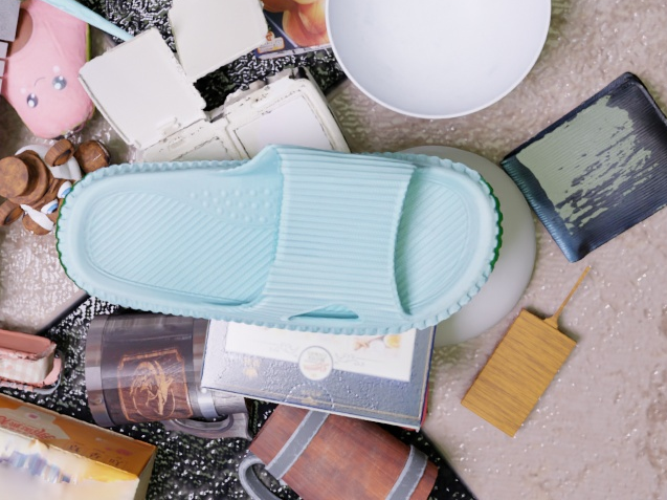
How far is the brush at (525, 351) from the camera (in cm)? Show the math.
Opposite edges: (590, 266), (486, 421)
True size across the line of sight ≈ 13.3 cm
Size in pixels = sqrt((590 - 486)^2 + (421 - 266)^2) = 187 px
Focal length ≈ 960 px
Depth = focal length * true size / size in pixels = 960 * 13.3 / 187 = 68.3 cm
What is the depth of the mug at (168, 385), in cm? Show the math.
Opposite edges: (86, 398), (244, 399)
True size across the line of sight ≈ 11.6 cm
Size in pixels = sqrt((244 - 86)^2 + (399 - 398)^2) = 158 px
Depth = focal length * true size / size in pixels = 960 * 11.6 / 158 = 70.5 cm
